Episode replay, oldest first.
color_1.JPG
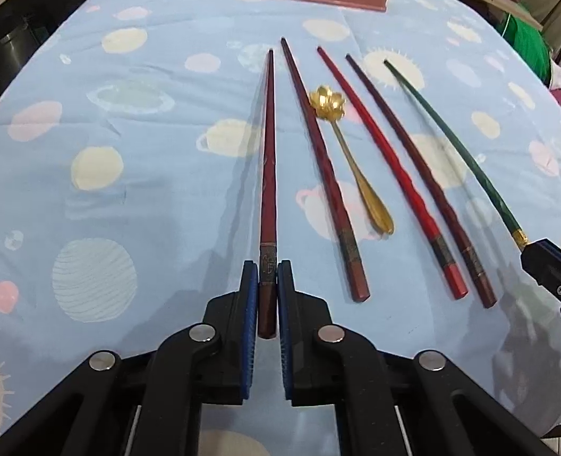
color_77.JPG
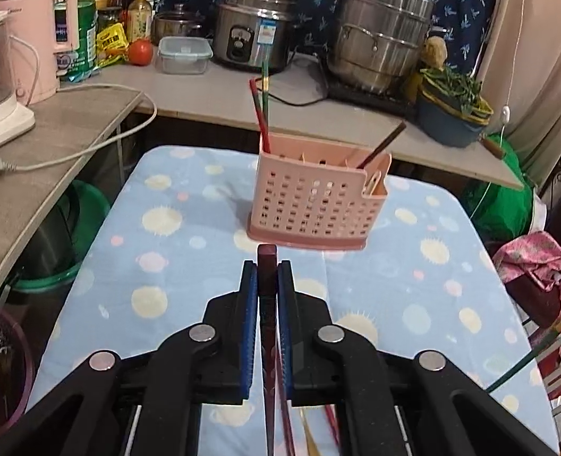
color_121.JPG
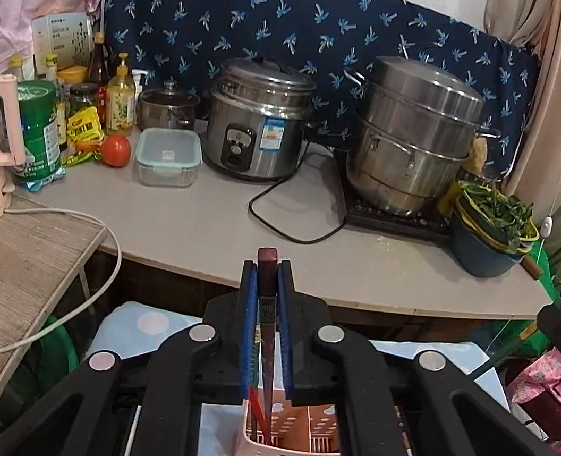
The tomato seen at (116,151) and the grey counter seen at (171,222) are 24.5 centimetres apart.
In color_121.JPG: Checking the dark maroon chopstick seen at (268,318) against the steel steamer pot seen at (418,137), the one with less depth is the dark maroon chopstick.
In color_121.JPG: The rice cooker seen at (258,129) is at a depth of 68.3 centimetres.
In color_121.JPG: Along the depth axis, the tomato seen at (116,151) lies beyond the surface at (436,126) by 9.7 centimetres.
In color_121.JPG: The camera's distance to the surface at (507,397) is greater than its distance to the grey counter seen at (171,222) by 16.1 centimetres.
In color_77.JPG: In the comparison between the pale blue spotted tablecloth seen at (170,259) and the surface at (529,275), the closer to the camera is the pale blue spotted tablecloth seen at (170,259).
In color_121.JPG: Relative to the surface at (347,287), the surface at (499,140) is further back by 27.4 centimetres.
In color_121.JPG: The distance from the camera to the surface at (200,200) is 67.6 centimetres.
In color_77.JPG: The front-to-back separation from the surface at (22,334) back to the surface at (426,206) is 18.9 centimetres.
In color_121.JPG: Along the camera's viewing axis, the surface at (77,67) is 73.6 centimetres out.
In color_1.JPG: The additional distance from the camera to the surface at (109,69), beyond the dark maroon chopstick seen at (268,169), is 4.7 centimetres.
